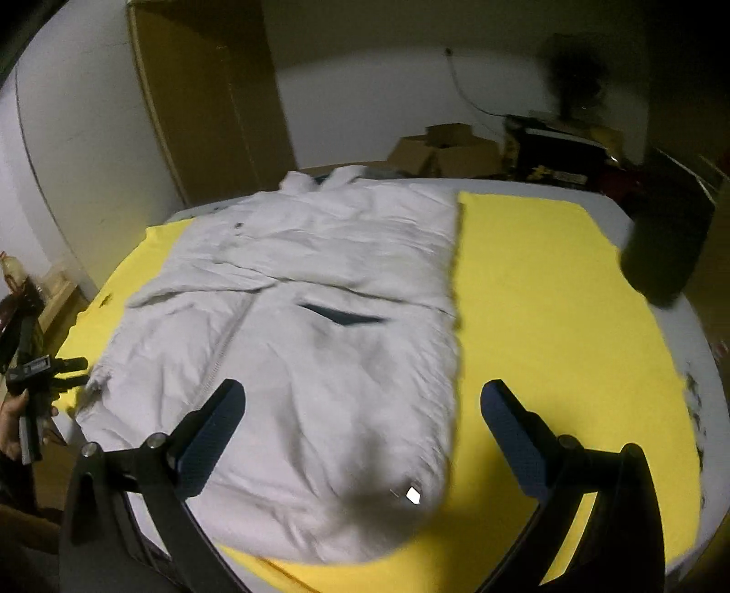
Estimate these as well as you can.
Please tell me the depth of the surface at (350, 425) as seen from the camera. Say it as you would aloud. one hundred ninety-two millimetres
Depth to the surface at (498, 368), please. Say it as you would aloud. two hundred fifty-three millimetres
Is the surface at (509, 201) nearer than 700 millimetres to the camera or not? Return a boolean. true
